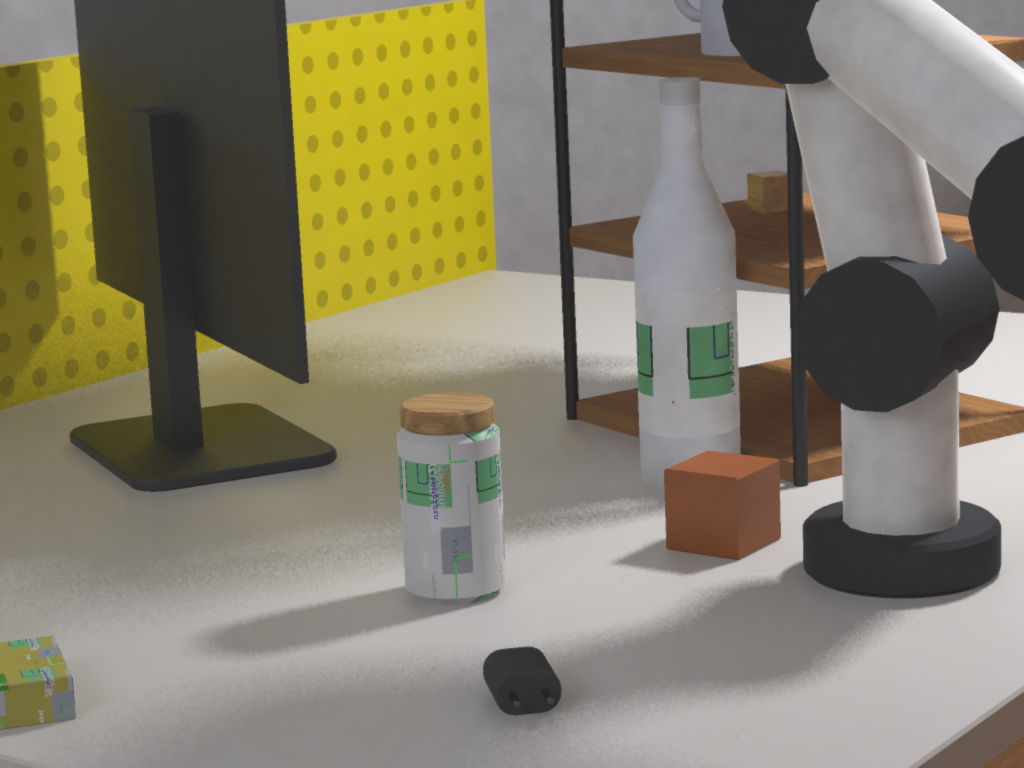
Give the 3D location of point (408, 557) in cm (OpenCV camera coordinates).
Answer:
(-6.7, 11.2, 163.6)

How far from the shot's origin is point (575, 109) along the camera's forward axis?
13.710 feet

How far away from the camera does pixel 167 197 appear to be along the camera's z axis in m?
1.985

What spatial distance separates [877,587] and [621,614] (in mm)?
163

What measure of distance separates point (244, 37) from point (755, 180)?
50.0cm

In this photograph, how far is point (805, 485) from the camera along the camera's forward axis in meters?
1.874

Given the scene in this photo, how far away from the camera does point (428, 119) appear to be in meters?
2.709

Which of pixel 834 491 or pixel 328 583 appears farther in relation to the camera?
pixel 834 491

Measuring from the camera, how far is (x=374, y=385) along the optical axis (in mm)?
2274

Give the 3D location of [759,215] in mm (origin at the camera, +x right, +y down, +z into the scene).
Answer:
(205, -140, 2095)

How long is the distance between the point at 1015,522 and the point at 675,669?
1.235 ft

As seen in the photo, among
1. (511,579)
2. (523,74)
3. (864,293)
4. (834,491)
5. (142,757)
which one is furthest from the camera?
(523,74)

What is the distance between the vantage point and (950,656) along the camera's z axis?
149.0cm

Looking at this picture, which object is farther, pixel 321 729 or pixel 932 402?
pixel 932 402

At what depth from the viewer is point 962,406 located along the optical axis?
203.2 cm

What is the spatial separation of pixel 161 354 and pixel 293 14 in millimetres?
2059

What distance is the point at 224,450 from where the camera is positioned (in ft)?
6.628
